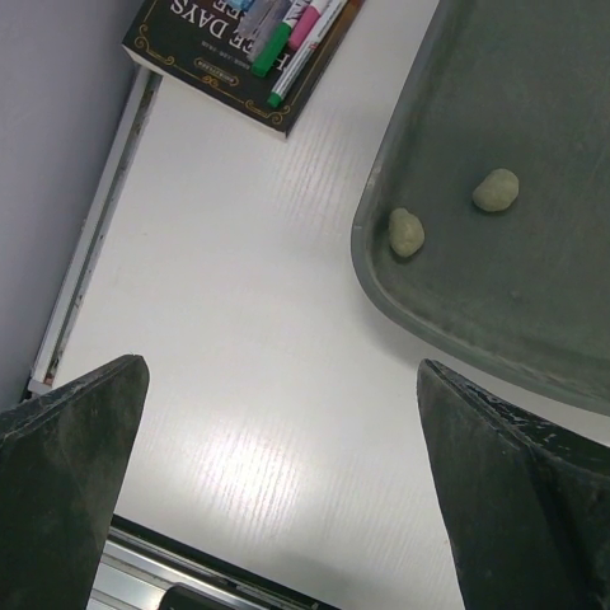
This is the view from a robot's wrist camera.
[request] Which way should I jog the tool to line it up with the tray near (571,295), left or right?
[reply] Right
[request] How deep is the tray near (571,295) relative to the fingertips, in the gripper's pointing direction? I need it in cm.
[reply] Approx. 16.1 cm
